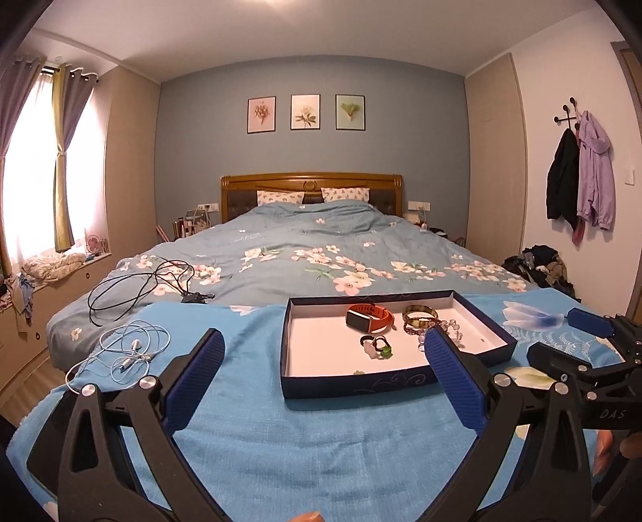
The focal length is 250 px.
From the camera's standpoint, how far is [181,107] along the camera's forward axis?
206.5 cm

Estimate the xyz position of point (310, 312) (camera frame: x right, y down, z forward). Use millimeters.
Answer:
(-21, 86, 391)

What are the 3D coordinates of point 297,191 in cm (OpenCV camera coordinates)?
(-24.2, -62.6, 224.3)

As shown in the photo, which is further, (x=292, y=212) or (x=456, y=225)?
(x=456, y=225)

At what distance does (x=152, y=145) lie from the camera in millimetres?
2117

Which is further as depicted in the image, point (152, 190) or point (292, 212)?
point (152, 190)

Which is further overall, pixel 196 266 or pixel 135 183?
pixel 135 183

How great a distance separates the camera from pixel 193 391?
74mm

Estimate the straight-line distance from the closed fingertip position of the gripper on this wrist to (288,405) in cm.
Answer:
14.0

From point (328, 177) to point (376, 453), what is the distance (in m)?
2.308

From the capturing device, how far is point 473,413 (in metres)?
0.058

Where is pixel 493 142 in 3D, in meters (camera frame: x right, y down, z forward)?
(1.649, -1.131, 1.783)

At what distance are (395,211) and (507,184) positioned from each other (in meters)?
1.160

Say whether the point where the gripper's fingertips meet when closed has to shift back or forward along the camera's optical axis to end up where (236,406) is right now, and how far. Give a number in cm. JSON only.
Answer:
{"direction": "forward", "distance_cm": 7.2}

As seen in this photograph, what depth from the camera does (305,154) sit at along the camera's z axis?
2.267m

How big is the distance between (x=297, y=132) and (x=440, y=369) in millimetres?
2495

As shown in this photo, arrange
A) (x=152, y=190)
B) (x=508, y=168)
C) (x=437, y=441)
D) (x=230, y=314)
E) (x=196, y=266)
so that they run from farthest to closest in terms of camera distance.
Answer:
(x=152, y=190) → (x=508, y=168) → (x=196, y=266) → (x=230, y=314) → (x=437, y=441)

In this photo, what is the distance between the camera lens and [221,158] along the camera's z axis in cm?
225.8

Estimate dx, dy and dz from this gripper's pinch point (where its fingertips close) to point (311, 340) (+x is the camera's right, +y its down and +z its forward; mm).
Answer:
(-17, 77, 195)

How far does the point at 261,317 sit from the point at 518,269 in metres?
1.787

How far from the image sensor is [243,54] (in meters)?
1.790

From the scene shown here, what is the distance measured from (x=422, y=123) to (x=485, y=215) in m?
1.152

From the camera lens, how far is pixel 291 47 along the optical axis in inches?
69.84

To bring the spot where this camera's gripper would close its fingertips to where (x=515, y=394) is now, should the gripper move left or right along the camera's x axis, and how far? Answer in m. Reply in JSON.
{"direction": "right", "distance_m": 0.060}

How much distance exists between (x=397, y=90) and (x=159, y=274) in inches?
103.53

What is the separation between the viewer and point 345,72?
6.624ft

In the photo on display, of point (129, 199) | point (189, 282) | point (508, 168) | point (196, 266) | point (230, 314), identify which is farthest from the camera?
point (129, 199)
